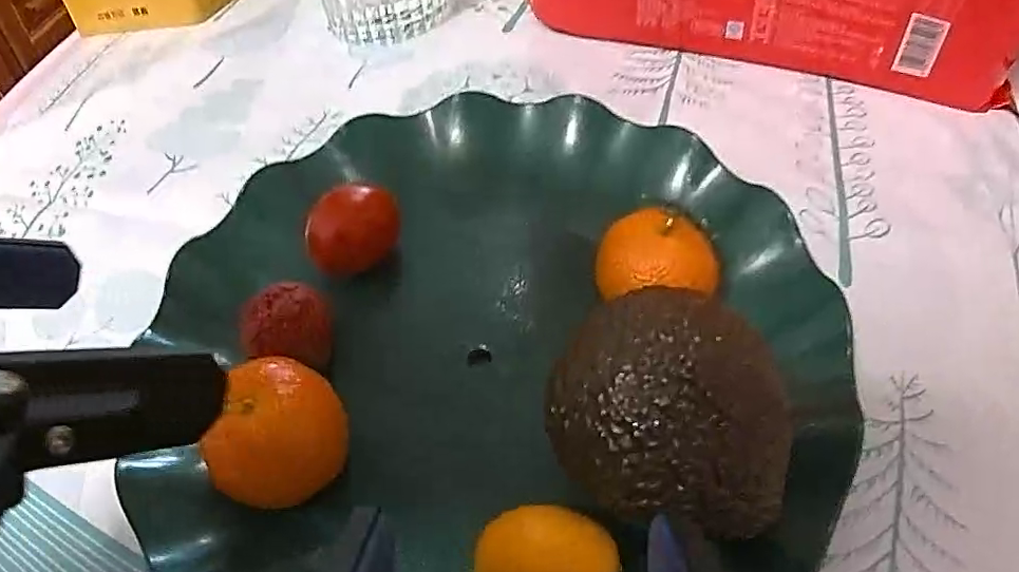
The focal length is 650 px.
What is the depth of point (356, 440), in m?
0.201
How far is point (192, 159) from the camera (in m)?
0.298
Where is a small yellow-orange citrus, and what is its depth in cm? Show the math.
Location: (545, 565)
Endpoints: (473, 565), (621, 565)
Span in pixels = 621 - 473 = 148 px
Physical span ~ 3.7 cm
Distance from the camera = focal length * physical span / span in pixels = 650 * 3.7 / 148 = 16.2 cm
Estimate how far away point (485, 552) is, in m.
0.157
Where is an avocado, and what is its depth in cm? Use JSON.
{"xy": [671, 413], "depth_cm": 14.5}
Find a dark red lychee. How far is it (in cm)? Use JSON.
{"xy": [286, 321], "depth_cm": 19.8}
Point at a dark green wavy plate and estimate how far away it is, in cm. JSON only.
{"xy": [509, 154], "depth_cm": 25.3}
